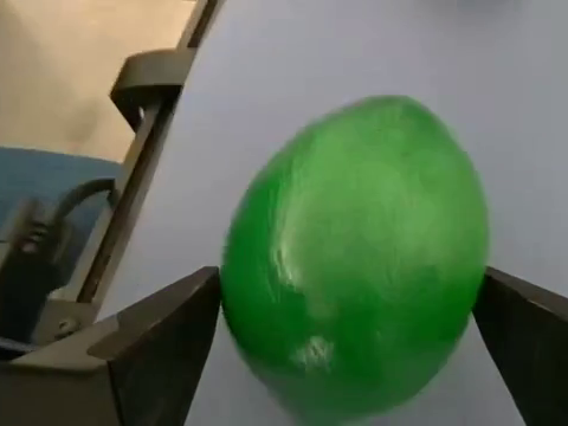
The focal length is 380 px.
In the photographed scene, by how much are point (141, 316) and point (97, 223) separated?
102 millimetres

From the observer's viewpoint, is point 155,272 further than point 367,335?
Yes

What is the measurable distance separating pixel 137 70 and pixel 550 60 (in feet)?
0.682

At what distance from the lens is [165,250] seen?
15.2 centimetres

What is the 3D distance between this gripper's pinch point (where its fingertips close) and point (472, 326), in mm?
57

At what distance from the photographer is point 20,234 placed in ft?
0.392

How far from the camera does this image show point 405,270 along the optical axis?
80 mm

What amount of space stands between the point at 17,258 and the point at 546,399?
5.53 inches

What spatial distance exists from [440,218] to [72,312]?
0.127m

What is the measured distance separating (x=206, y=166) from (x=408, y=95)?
10.1 centimetres

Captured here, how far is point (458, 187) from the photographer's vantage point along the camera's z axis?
0.087m

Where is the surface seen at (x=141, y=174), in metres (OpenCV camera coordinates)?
(-0.064, -0.017, 0.176)

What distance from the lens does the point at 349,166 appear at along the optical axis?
0.085 metres

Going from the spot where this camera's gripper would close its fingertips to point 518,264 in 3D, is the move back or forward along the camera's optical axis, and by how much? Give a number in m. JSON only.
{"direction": "forward", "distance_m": 0.029}

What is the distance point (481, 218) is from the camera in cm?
9.0

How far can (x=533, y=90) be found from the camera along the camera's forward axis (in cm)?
17.6

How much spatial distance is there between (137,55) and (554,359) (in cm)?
21.6

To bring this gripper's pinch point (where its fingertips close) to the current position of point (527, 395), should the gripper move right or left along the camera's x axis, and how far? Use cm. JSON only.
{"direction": "right", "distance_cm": 3.5}

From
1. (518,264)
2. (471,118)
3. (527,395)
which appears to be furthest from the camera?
(471,118)

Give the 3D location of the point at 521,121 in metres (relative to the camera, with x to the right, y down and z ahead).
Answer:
(0.108, -0.042, 0.168)

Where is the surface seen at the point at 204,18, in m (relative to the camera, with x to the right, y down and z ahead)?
(-0.045, -0.112, 0.223)

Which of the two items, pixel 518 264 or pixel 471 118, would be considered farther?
pixel 471 118

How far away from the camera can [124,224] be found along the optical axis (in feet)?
0.539

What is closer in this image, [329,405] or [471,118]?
[329,405]

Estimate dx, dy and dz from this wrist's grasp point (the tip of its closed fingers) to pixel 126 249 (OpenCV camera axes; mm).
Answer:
(-79, -5, 45)

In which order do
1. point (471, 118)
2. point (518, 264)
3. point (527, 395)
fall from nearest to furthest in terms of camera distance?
1. point (527, 395)
2. point (518, 264)
3. point (471, 118)

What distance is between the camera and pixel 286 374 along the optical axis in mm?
83
